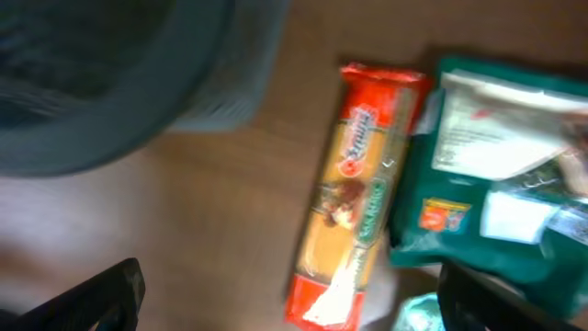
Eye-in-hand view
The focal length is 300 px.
The hand-frame displacement from the fingertips to the red spaghetti packet at 387,91 is 103 mm right, 9 mm up and 258 mm forward.
The left/right displacement of the teal packet at 489,211 relative to the tool tip is 193 mm right.
